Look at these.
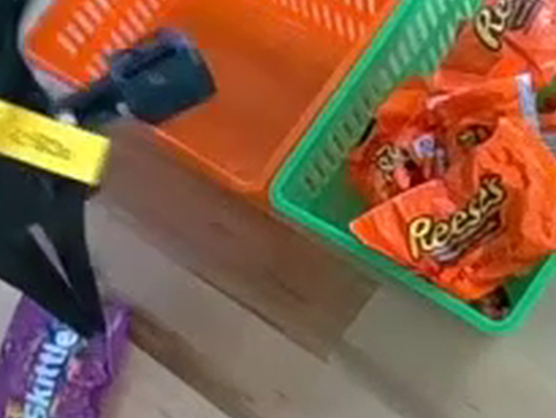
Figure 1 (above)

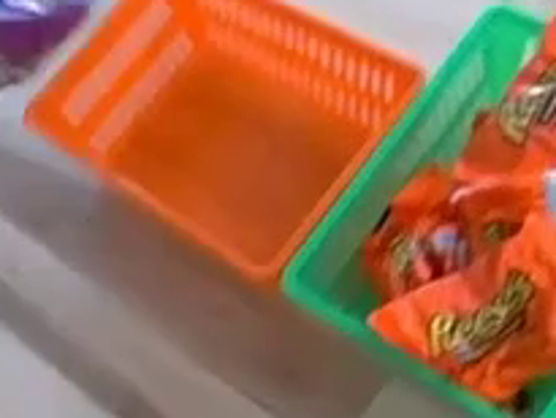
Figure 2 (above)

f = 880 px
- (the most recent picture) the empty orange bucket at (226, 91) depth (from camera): 463 millimeters.
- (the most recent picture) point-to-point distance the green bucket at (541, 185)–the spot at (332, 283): 91 millimeters.
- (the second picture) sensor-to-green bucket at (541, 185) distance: 332 millimeters.
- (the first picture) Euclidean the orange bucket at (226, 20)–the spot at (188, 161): 89 millimeters.
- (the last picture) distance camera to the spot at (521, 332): 320 millimeters.
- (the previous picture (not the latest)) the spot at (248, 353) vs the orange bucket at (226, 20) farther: The orange bucket at (226, 20).
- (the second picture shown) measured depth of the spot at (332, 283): 369 millimeters.
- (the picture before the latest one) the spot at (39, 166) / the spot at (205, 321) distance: 154 millimeters.
